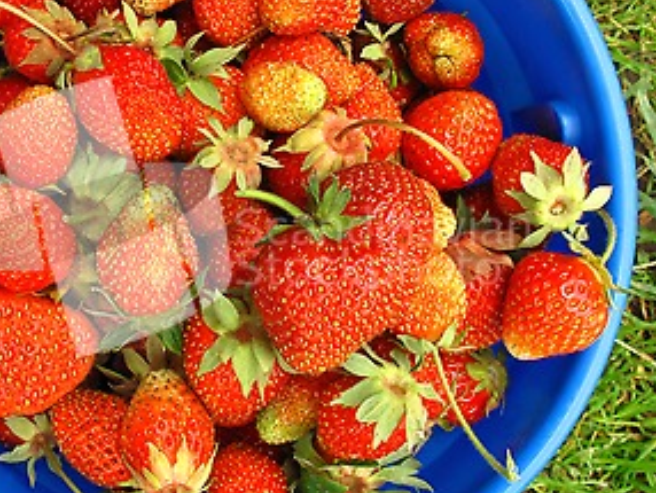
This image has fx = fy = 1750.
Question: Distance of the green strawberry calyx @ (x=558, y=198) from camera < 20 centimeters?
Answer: No.

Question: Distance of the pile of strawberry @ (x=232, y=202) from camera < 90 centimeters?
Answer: Yes.

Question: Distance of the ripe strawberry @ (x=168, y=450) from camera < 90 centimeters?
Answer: Yes.

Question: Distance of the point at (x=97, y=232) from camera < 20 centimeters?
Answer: No.

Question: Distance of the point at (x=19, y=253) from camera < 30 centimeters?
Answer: No.

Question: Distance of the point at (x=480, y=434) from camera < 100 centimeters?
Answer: Yes.

